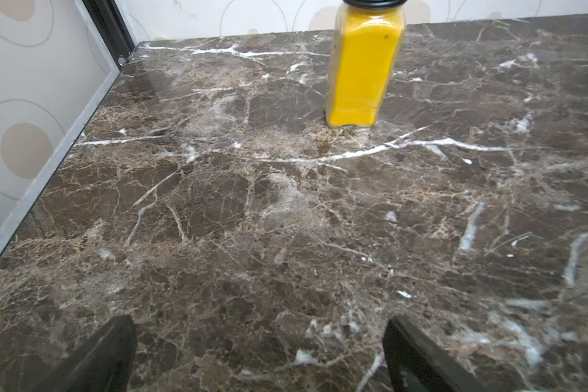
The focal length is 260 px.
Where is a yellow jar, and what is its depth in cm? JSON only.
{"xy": [365, 71], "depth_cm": 19.0}
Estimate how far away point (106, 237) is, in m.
0.199
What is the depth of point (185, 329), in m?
0.157
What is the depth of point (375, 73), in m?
0.190
